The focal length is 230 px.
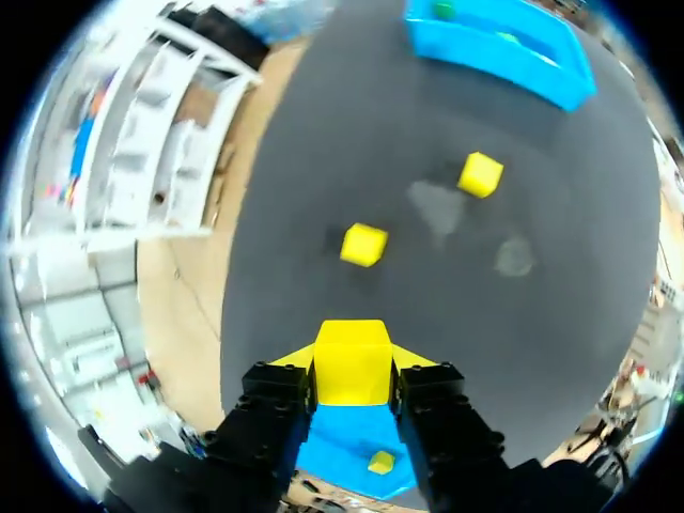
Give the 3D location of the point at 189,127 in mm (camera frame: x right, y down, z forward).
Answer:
(-902, -741, 835)

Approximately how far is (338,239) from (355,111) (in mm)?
162

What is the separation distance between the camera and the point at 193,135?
887 millimetres

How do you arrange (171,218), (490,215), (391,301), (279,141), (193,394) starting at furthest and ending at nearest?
(193,394)
(171,218)
(279,141)
(391,301)
(490,215)

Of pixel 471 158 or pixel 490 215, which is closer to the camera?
pixel 471 158

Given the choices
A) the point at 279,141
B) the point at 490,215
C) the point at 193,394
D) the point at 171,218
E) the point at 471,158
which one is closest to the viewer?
the point at 471,158

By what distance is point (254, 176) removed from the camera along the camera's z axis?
0.286m

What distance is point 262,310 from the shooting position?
0.303 meters

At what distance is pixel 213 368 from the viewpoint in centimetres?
150.9

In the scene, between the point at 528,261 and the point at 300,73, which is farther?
the point at 300,73

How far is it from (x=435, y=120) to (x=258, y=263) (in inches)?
11.51

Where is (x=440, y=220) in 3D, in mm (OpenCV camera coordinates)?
(91, -42, 218)

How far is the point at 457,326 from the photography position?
0.222m

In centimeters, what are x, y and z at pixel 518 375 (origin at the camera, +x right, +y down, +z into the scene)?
(21.0, 14.4, 19.9)

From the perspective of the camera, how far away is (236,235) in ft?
1.003

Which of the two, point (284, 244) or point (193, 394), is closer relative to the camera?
point (284, 244)

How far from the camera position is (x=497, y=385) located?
0.685 ft

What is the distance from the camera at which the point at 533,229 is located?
185 mm

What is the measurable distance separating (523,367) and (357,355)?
0.248m

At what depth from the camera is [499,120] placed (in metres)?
0.180

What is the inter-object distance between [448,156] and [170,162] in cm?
141.5

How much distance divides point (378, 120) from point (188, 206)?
4.471 ft

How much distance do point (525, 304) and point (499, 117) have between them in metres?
0.217
